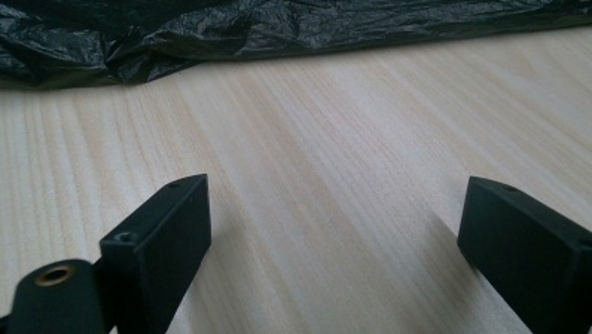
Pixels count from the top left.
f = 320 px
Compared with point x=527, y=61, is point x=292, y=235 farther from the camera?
No.
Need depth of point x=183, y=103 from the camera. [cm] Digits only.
13.3
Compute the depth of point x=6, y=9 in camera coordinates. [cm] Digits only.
14.0
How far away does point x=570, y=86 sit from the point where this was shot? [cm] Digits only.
13.2
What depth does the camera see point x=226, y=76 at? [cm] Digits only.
13.9
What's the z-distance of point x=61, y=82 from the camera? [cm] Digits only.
13.7
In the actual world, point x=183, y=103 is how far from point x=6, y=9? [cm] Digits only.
8.8
